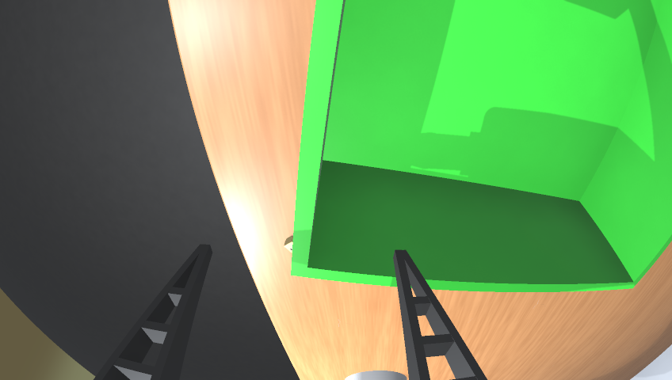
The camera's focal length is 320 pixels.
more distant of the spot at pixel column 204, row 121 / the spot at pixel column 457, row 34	the spot at pixel column 204, row 121
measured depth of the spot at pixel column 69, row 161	119.8 centimeters
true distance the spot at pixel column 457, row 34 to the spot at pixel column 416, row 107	4.6 centimeters
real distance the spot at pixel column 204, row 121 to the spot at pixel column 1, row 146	209.7 centimeters
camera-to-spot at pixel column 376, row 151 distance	18.7 centimeters
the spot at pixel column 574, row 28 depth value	13.2 centimeters
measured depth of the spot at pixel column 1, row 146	114.7 centimeters
